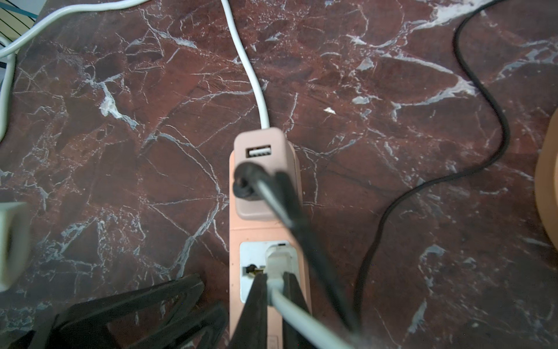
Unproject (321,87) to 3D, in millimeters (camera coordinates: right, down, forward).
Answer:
(42, -70, 175)

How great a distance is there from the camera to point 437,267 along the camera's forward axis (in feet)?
0.42

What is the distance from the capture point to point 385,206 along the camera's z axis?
144mm

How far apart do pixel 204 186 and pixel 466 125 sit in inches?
8.38

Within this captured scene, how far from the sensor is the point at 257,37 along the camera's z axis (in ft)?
0.66

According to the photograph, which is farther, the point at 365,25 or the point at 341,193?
the point at 365,25

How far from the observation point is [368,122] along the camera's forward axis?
0.16m

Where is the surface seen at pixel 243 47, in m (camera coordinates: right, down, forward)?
(-0.031, -0.120, 0.203)

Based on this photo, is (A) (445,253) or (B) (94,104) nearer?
(A) (445,253)

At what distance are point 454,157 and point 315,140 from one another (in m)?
0.10

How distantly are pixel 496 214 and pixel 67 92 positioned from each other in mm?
446

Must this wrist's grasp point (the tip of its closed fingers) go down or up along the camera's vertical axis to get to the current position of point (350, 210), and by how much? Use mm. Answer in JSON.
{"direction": "up", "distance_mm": 23}

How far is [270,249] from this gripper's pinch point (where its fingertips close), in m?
0.03

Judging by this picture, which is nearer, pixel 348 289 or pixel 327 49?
pixel 348 289

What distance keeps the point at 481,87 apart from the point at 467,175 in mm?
65

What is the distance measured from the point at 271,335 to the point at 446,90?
0.20 m

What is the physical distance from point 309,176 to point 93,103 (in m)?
0.27

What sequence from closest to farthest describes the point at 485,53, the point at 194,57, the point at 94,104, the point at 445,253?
1. the point at 445,253
2. the point at 485,53
3. the point at 194,57
4. the point at 94,104

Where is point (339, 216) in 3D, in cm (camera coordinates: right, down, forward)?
(5.0, 3.1, 14.9)

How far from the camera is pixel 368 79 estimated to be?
0.546ft

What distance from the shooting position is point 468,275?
0.12 metres

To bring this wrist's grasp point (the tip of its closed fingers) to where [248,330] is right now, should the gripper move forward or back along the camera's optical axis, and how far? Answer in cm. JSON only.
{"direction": "back", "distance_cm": 3.2}

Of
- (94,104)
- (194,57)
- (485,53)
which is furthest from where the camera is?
(94,104)

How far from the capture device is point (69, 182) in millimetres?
218

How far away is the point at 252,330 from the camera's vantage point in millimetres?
63

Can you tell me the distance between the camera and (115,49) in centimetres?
24.8

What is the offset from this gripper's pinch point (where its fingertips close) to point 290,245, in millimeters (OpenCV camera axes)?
(10, -7, 28)
